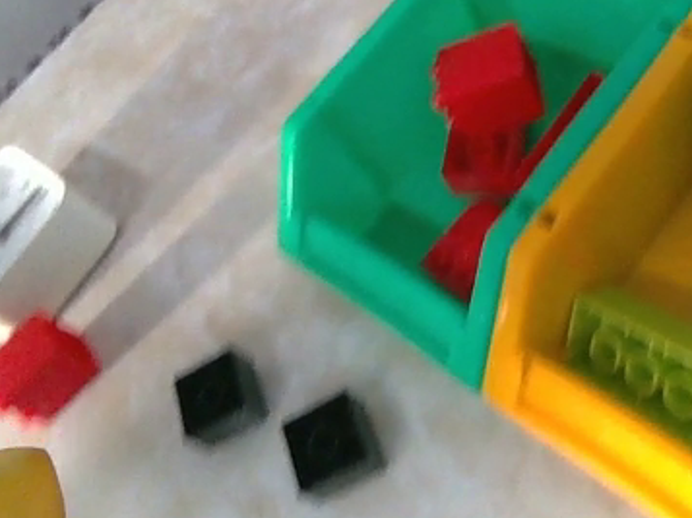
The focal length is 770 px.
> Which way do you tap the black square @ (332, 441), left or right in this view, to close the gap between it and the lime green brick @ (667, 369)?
right
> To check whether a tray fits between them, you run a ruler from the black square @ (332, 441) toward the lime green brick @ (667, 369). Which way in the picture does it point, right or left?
right
